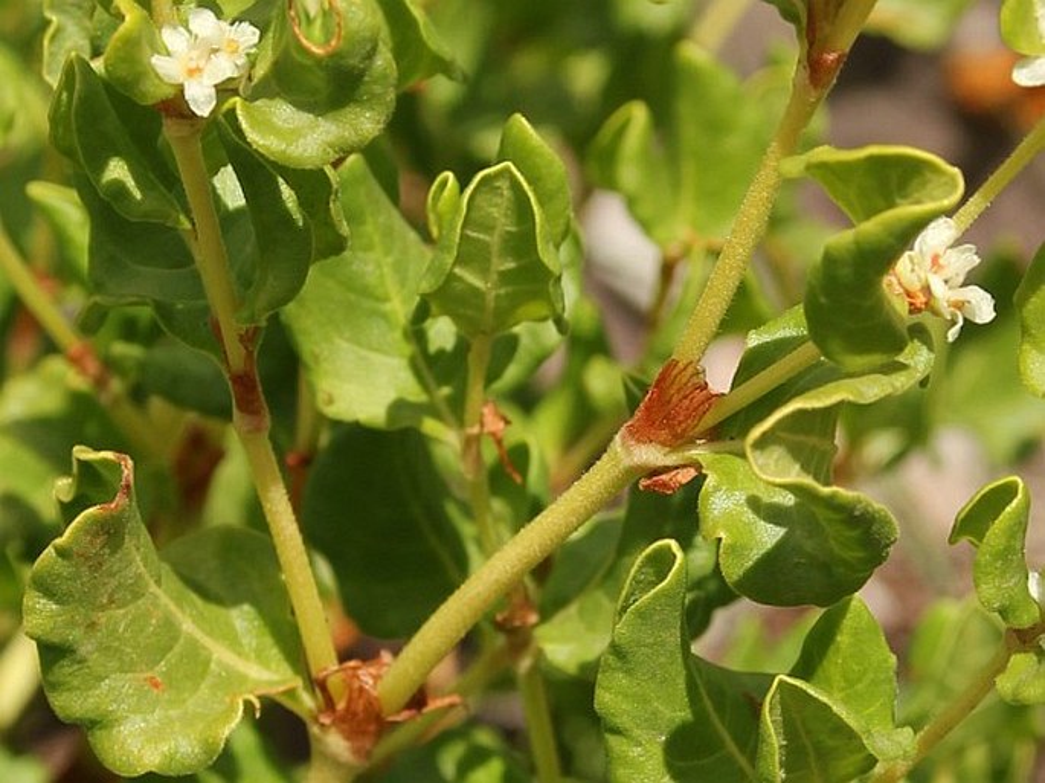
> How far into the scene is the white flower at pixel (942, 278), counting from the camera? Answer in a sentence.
That's 16.5 cm.
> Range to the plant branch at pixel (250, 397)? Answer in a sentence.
Its depth is about 18.2 cm.
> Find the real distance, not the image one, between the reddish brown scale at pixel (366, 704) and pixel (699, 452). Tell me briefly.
roughly 3.2 cm
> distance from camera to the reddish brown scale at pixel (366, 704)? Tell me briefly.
Roughly 18.9 cm.
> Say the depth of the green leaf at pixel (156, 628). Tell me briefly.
Looks like 18.3 cm.
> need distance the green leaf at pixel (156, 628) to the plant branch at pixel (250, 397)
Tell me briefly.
Best guess: 1.7 cm.
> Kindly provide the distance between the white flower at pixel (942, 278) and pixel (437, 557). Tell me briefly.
Approximately 6.1 cm.
